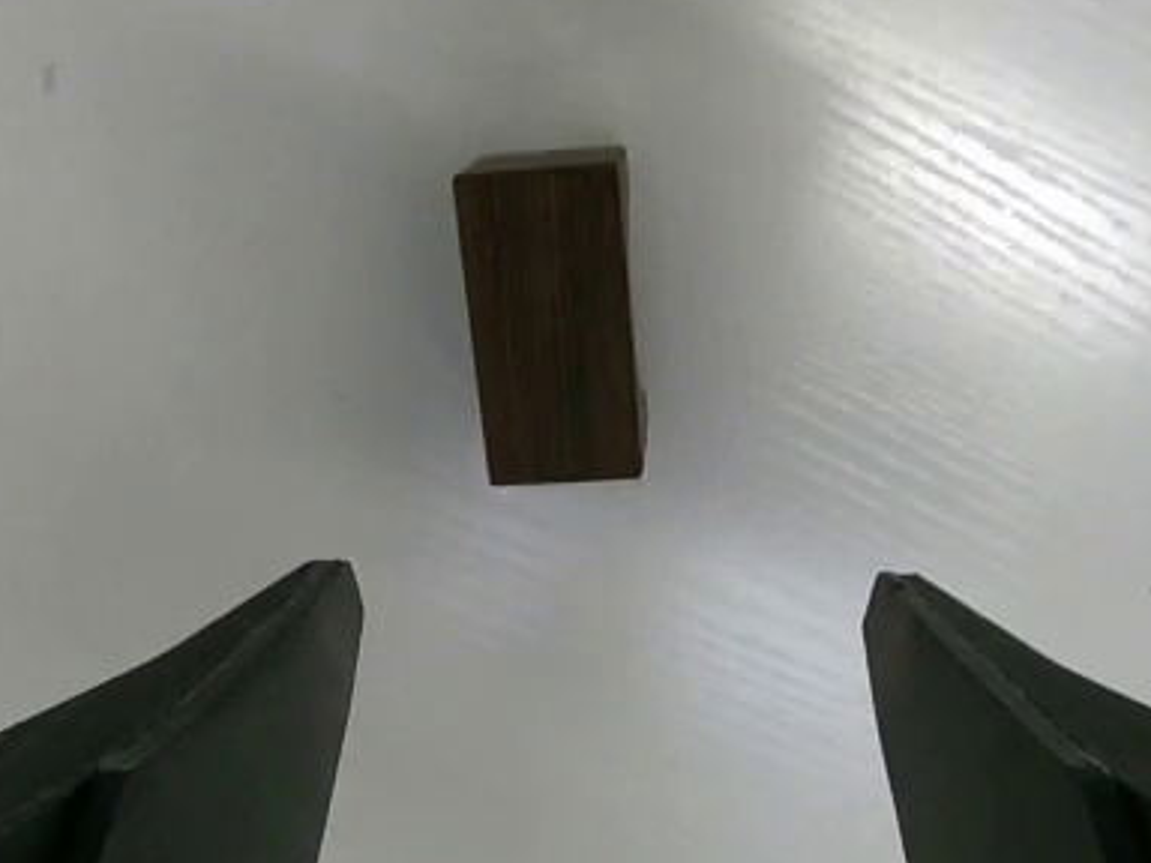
How wide must the gripper open to fit around the dark brown wooden block?
Options: 2.9cm | 1.6cm | 5.2cm
=> 2.9cm
How far from the camera would you say the dark brown wooden block is?
Options: 21.0cm | 10.4cm
=> 21.0cm
Compute the real length of the dark brown wooden block.
Options: 9.7cm | 6.1cm
=> 6.1cm
